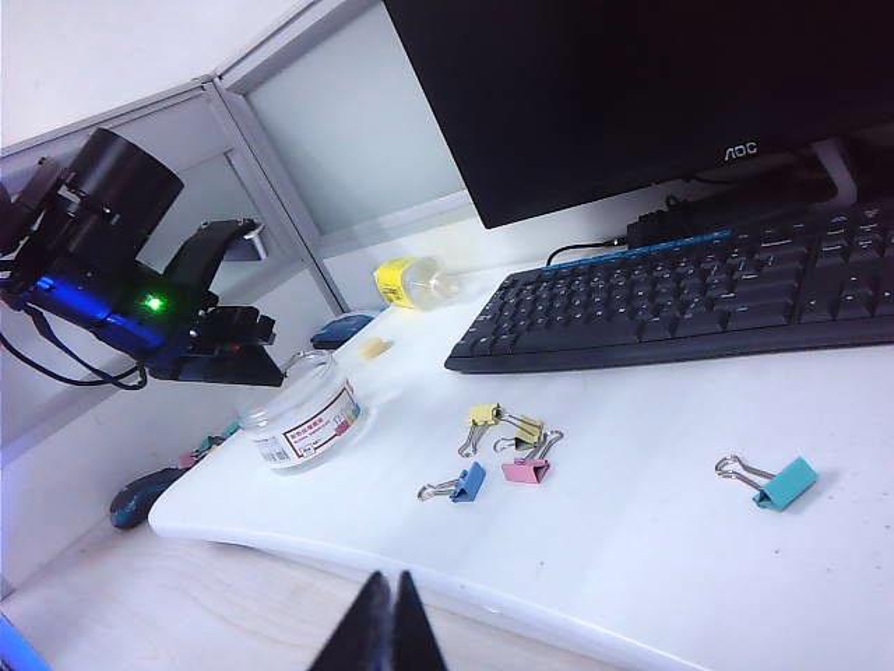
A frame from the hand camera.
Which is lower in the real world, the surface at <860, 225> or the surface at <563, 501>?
The surface at <563, 501>
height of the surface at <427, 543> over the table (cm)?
~0.0 cm
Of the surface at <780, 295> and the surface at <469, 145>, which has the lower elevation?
The surface at <780, 295>
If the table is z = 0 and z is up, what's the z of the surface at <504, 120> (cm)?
~17.1 cm
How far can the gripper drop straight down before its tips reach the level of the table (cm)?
~17.1 cm
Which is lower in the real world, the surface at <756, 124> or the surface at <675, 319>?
The surface at <675, 319>
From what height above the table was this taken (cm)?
~23.1 cm
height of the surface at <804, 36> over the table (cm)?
~14.9 cm
